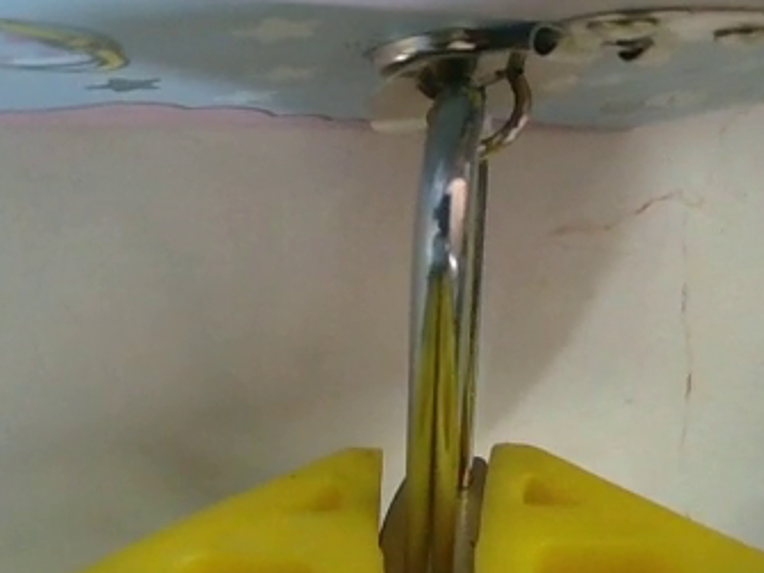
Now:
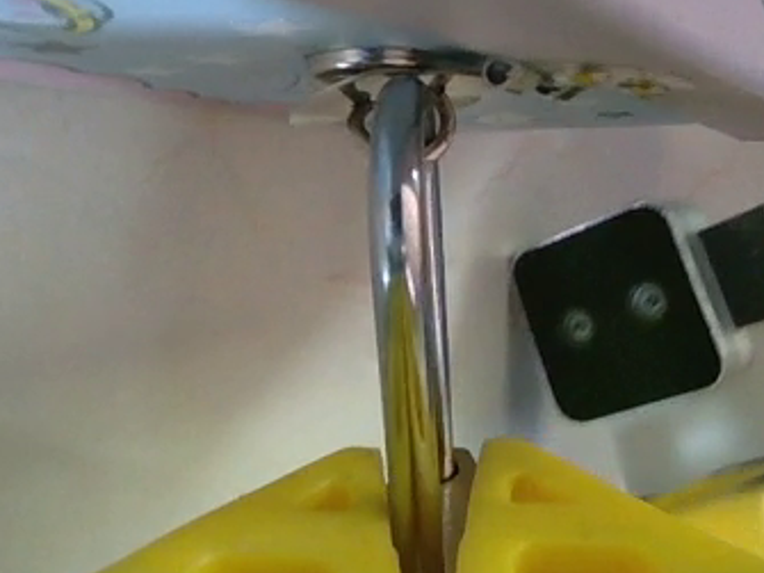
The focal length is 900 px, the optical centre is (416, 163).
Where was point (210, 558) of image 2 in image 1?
on the gripper
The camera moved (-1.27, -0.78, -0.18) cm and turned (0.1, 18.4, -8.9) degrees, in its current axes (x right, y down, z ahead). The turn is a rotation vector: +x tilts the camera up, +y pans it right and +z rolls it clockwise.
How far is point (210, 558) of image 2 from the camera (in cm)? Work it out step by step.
Match in image 1: it moves with the camera, so can't triangulate
Depth by eye ≈ 6.9 cm
